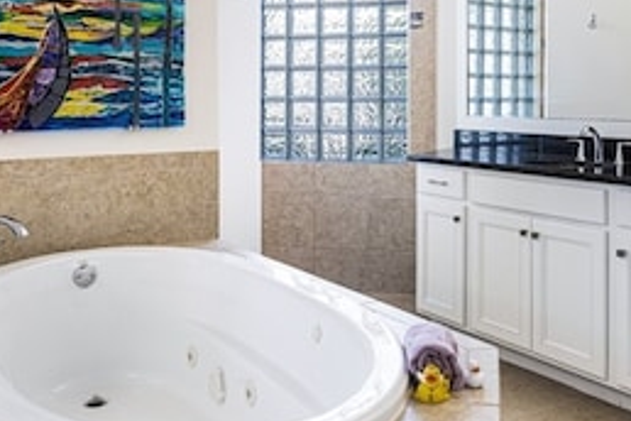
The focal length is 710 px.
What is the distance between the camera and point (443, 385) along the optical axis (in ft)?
5.04

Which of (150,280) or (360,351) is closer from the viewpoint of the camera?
(360,351)

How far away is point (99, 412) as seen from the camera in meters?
2.44

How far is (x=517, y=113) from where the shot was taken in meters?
3.44

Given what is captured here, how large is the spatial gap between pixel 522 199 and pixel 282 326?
3.93 feet

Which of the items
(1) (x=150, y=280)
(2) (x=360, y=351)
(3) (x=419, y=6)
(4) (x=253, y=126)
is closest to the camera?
(2) (x=360, y=351)

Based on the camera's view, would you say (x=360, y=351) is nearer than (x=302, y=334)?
Yes

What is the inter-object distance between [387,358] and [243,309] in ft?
2.68

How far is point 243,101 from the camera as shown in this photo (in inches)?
121

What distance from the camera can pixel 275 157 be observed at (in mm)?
4179

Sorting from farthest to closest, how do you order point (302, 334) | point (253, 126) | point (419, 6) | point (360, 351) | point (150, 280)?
1. point (419, 6)
2. point (253, 126)
3. point (150, 280)
4. point (302, 334)
5. point (360, 351)

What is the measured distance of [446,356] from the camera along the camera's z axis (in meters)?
1.57

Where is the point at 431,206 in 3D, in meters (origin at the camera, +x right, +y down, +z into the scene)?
(0.55, -0.03, 3.32)

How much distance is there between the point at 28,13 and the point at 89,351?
119cm

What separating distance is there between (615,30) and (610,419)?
1.55 meters

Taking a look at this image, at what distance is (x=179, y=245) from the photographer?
9.39ft

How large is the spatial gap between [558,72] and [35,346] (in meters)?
2.40

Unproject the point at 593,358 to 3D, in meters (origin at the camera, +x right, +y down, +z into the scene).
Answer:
(1.00, 0.52, 2.61)

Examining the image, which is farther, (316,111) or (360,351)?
(316,111)

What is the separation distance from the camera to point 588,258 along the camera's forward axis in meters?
2.58

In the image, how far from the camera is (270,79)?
4.14m

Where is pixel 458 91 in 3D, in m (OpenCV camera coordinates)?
(0.77, -0.64, 3.70)

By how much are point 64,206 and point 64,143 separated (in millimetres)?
234
